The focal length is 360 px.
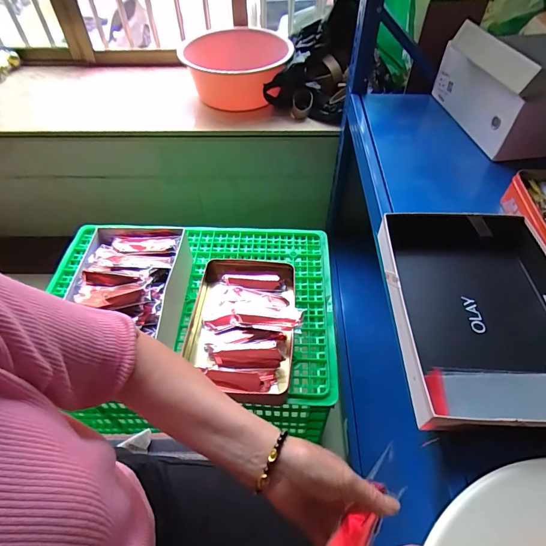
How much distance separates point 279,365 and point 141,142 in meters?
0.874

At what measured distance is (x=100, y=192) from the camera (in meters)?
1.373

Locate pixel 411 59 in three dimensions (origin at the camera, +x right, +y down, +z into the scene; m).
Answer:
(0.347, -0.535, 0.898)

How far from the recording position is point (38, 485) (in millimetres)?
209

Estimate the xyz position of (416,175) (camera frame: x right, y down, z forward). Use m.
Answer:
(0.305, -0.207, 0.760)

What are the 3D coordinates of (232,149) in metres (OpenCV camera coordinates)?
(-0.131, -0.400, 1.162)

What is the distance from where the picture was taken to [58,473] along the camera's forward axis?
221 millimetres

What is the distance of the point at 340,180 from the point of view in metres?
1.136

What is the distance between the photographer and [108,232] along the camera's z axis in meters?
0.802

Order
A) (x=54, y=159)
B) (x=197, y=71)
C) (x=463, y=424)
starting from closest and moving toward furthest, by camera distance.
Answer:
(x=463, y=424)
(x=197, y=71)
(x=54, y=159)

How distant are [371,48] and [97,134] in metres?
0.856

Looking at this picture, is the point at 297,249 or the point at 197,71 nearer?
the point at 297,249

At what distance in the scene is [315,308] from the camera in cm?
79.0

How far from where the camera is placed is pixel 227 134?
111.1cm

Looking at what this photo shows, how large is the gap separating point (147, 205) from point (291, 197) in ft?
1.909

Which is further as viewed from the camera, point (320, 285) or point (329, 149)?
point (329, 149)

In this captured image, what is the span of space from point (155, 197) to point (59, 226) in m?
0.443

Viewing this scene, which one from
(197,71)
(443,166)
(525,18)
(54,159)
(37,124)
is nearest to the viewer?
(443,166)

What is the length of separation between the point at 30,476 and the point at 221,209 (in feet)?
4.333

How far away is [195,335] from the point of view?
0.735 meters

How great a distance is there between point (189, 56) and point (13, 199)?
0.874 metres

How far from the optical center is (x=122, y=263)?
76.1cm

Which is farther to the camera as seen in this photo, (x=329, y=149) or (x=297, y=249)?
(x=329, y=149)
